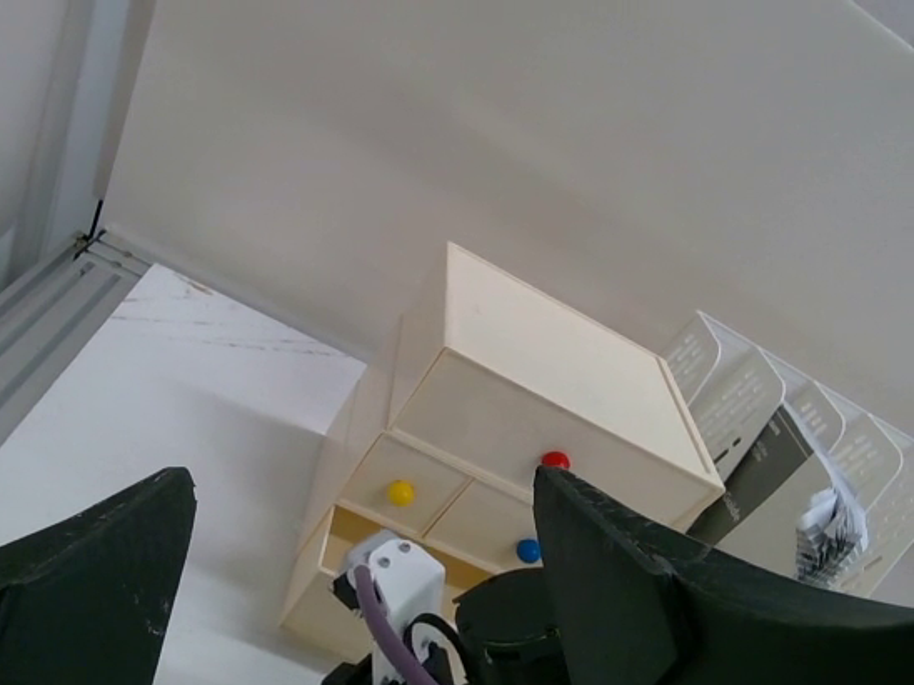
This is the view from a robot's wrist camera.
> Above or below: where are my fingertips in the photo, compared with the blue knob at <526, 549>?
above
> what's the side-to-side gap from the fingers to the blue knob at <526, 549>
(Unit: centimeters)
11.3 cm to the right
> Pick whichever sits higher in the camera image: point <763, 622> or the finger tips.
the finger tips
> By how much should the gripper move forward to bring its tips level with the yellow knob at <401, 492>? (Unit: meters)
~0.167 m
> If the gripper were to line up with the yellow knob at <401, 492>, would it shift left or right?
right
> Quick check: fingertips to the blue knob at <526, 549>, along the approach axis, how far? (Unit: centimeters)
~14.7 cm
